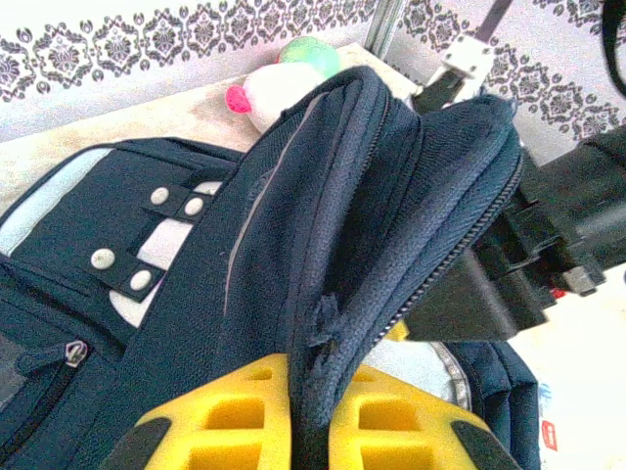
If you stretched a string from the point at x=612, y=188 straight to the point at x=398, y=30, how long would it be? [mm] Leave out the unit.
714
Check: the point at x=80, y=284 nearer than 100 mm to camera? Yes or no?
No.
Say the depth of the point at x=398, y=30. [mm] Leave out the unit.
753
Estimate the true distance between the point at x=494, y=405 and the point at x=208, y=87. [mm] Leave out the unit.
517
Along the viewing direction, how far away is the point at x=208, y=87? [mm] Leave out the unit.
552
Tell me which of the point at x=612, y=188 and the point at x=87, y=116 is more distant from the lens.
point at x=87, y=116
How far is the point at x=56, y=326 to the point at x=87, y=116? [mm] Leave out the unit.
317
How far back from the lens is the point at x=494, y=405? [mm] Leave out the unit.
256
